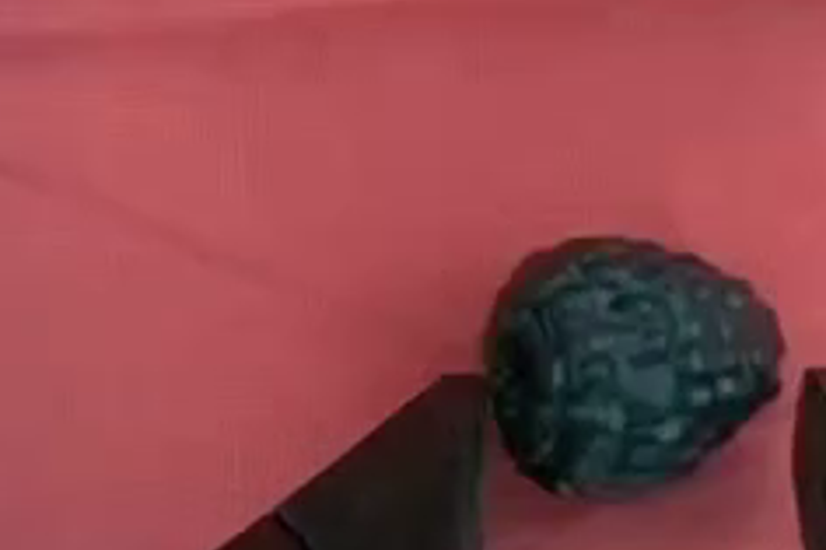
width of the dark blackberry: 27mm
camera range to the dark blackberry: 102mm
